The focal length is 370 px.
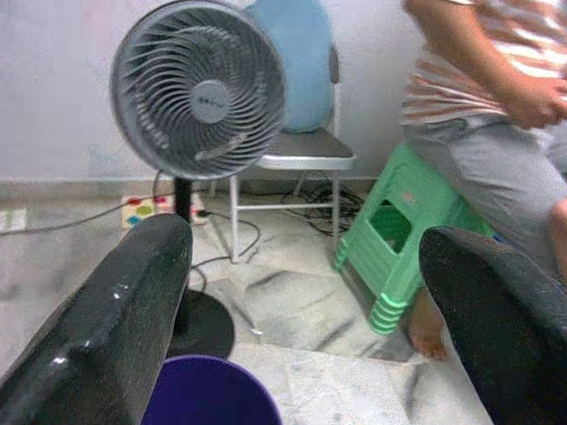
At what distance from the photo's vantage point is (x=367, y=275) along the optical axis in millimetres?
1126

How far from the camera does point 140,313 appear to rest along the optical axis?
6.6 cm

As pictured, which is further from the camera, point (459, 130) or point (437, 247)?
point (459, 130)

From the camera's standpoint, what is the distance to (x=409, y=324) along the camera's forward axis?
1100mm

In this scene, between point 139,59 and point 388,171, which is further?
point 388,171

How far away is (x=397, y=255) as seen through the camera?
39.97 inches

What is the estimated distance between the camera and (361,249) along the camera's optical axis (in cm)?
115.4

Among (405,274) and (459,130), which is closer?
(459,130)

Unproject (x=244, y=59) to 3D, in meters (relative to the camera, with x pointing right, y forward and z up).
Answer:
(-0.060, 0.558, 0.234)

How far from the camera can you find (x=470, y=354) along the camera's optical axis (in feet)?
0.262

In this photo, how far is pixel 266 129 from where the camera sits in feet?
2.004

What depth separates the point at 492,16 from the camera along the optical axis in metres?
0.742

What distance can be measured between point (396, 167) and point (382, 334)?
501mm

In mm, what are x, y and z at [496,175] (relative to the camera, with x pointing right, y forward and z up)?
(448, 765, 78)

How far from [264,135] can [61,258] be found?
2.800 ft

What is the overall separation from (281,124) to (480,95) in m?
0.481

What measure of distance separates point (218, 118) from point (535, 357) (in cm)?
54.8
